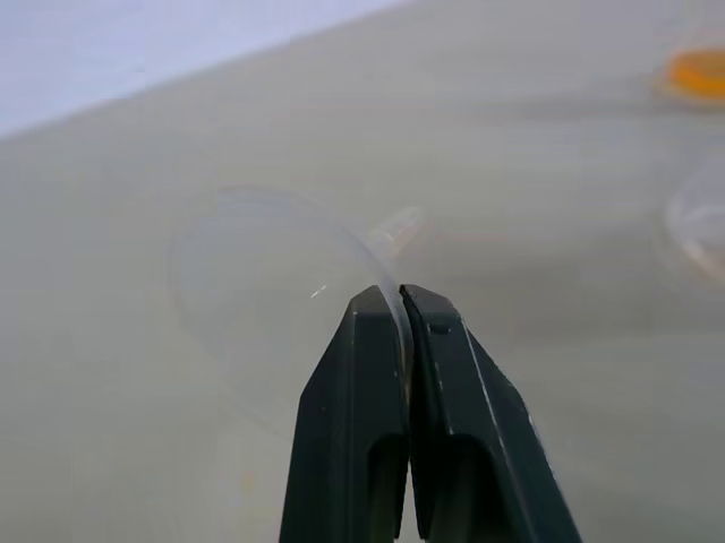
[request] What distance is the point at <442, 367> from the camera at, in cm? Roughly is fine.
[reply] Around 7 centimeters.
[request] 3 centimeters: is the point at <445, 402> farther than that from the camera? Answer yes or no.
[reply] Yes.
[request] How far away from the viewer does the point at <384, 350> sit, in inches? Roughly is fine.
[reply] Around 3 inches.
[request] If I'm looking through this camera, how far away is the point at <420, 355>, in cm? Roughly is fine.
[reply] Around 7 centimeters.
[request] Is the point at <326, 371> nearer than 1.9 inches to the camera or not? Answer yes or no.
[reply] No.
